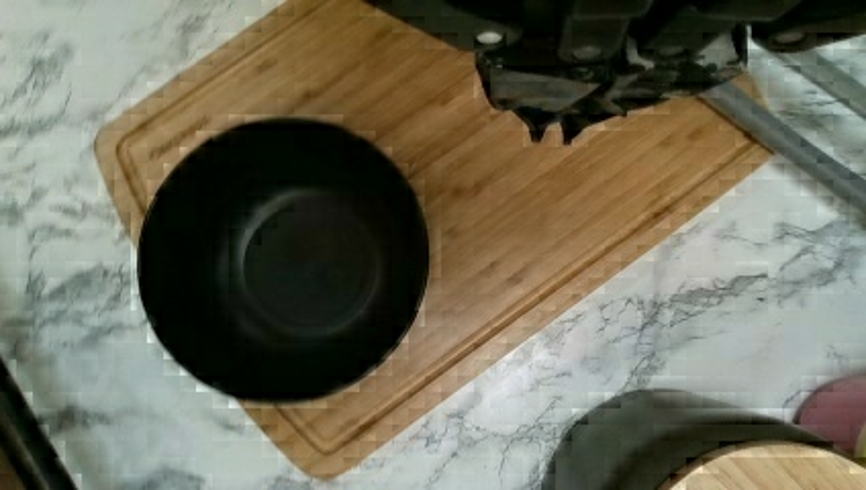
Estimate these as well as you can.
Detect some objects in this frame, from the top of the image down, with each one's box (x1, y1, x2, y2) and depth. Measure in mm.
wooden cutting board: [96, 0, 770, 478], 432 mm
gray metal bar: [701, 82, 866, 212], 426 mm
black bowl: [139, 118, 429, 402], 430 mm
pink round object: [795, 376, 866, 455], 383 mm

